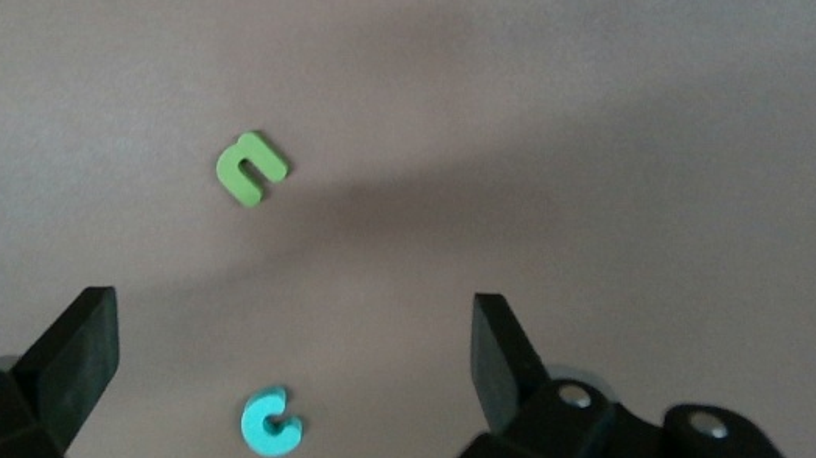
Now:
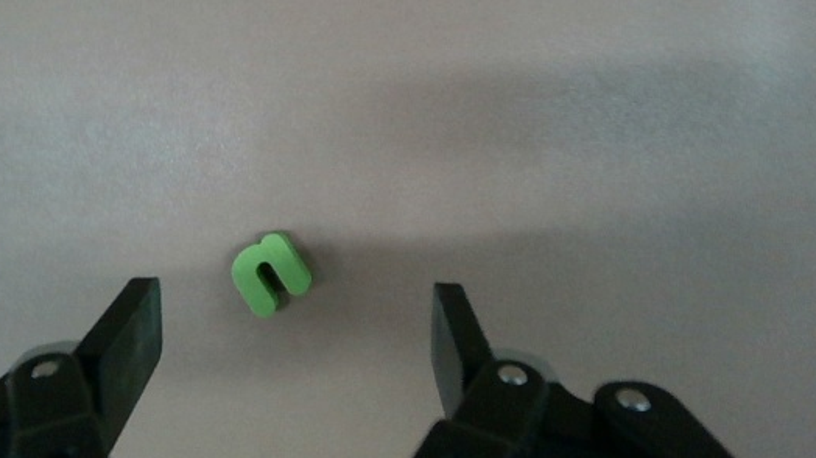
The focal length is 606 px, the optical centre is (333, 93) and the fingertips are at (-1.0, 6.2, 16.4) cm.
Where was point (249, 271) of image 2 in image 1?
[232, 169]
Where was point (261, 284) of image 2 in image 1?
[244, 178]
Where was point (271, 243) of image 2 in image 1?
[247, 142]
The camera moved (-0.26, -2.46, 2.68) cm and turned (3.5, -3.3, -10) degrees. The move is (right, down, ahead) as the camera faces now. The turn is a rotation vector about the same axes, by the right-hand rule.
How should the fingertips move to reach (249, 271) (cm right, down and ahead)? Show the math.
Match in image 1: (232, 169)
Lens distortion: small
Without the rotation = (232, 169) rotated by (-3.5, 3.3, 10) degrees = (252, 190)
Disparity in y = 190 - 271 = -81 px
Pixels from centre = 190 - 93 = 97 px
Depth = (focal length * move down - pixels from centre * move ahead) / disparity = (606 * (-2.46) - 97 * 2.68) / (-81) = (-1490.76 - 259.96) / (-81) = -1750.72 / (-81) = 21.6 cm
Right of the camera = (x - centre x) * depth / focal length = (249 - 333) * 21.6 / 606 = -3.0 cm
Down from the camera = (y - centre y) * depth / focal length = (271 - 93) * 21.6 / 606 = 6.3 cm
From the fingertips = (right, down, depth) - fingertips = (-3.0, 6.3, 21.6) - (-1.0, 6.2, 16.4) = (-2.0, 0.1, 5.2) cm
If I closed now, would that point be between the fingertips? no
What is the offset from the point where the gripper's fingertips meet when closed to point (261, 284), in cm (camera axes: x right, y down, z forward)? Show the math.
Match in image 1: (244, 178)
Lens distortion: small
Without the rotation = (244, 178) rotated by (-3.5, 3.3, 10) degrees = (262, 201)
Disparity in y = 201 - 284 = -83 px
Pixels from centre = 201 - 93 = 108 px
Depth = (focal length * move down - pixels from centre * move ahead) / disparity = (606 * (-2.46) - 108 * 2.68) / (-83) = (-1490.76 - 289.44) / (-83) = -1780.2 / (-83) = 21.4 cm
Right of the camera = (x - centre x) * depth / focal length = (261 - 333) * 21.4 / 606 = -2.5 cm
Down from the camera = (y - centre y) * depth / focal length = (284 - 93) * 21.4 / 606 = 6.7 cm
From the fingertips = (right, down, depth) - fingertips = (-2.5, 6.7, 21.4) - (-1.0, 6.2, 16.4) = (-1.5, 0.5, 5.0) cm
If I closed now, would that point be between the fingertips? no
